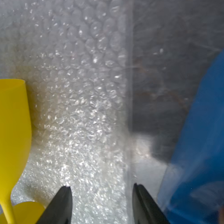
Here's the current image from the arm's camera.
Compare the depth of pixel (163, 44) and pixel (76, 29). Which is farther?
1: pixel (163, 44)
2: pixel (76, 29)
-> 2
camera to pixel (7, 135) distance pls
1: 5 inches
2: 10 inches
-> 1
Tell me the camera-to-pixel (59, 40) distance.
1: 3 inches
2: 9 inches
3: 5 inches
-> 3
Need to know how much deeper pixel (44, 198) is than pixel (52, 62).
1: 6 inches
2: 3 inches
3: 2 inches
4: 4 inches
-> 2
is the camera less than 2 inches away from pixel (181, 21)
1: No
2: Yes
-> 1
